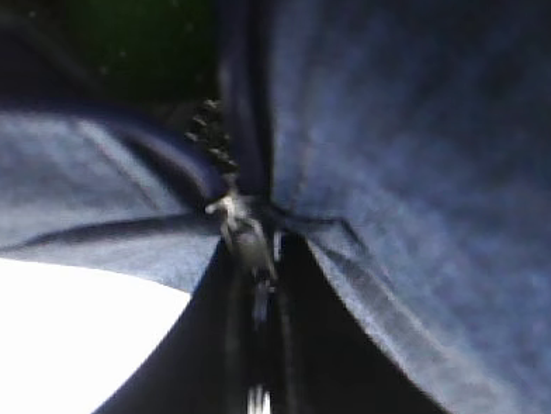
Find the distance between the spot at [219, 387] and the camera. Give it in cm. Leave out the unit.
7.7
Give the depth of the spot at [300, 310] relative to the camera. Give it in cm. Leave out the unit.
9.3
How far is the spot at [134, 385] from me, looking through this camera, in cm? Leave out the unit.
7.8
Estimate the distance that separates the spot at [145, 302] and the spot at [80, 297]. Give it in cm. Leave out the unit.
2.2
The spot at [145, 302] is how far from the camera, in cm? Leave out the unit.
21.3
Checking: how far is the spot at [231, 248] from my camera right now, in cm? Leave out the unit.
11.1
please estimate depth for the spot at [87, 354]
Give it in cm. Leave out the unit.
21.3
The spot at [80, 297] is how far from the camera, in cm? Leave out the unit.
21.9
